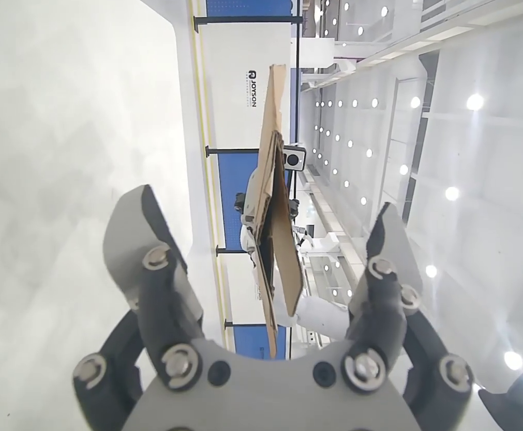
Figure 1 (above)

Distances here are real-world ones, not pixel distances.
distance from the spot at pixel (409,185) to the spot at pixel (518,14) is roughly 3.23 m
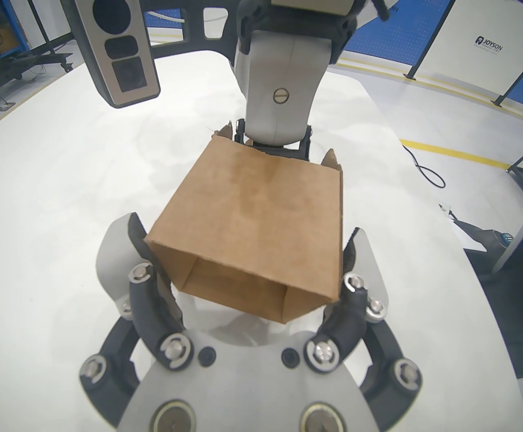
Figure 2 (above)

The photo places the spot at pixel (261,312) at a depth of 0.13 m.
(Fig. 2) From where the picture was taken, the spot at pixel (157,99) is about 0.30 m away.
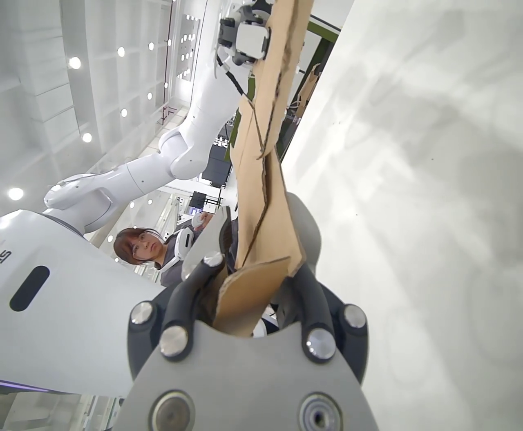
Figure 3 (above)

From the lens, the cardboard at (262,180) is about 0.12 m away.
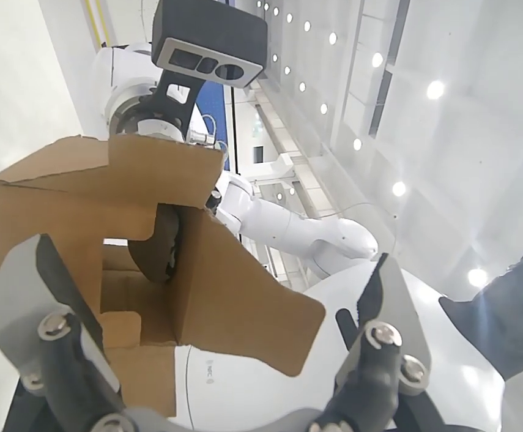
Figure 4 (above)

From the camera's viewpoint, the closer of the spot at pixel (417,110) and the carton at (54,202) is the carton at (54,202).
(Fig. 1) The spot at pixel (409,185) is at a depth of 5.11 m.
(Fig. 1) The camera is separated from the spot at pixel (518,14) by 2.75 m.
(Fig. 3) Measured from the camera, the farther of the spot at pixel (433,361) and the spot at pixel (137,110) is the spot at pixel (137,110).
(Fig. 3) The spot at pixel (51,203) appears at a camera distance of 0.40 m.
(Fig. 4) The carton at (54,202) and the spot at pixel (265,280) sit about 0.09 m from each other.
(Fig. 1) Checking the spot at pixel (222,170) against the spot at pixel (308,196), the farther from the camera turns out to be the spot at pixel (308,196).
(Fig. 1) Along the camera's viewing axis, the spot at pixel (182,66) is 2.30 m out.
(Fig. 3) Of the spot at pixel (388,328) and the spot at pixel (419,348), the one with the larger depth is the spot at pixel (388,328).
